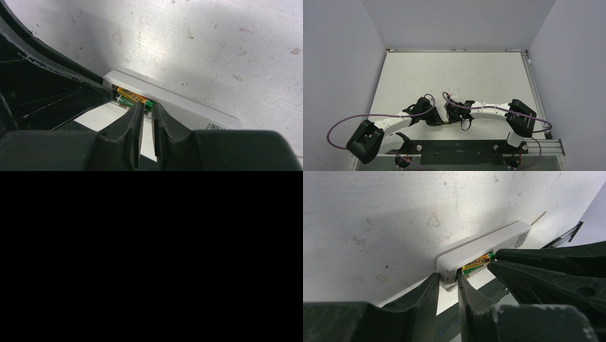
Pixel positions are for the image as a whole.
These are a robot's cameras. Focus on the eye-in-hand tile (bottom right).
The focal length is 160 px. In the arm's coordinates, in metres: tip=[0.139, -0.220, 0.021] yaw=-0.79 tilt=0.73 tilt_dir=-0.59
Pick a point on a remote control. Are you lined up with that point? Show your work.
Remote control: at (475, 247)
Going straight down, the gripper lands at: (448, 275)
Offset right in the picture ~ 0.037 m
Offset up in the picture ~ 0.015 m
Picture right, in the arm's axes = (cos(yaw), sin(yaw)) = (cos(-0.79), sin(-0.79)) = (0.704, -0.710)
Picture up, in the arm's axes = (-sin(yaw), cos(yaw)) = (0.710, 0.704)
Move = offset right * picture right + offset up * picture up = 0.037 * (0.704, -0.710) + 0.015 * (0.710, 0.704) = (0.037, -0.016) m
New position = tip + move = (0.139, -0.220) + (0.037, -0.016) = (0.176, -0.236) m
Length of the move = sqrt(0.037**2 + (-0.016)**2) = 0.040 m
Lined up (within 0.02 m)? 0.040 >= 0.02, so no
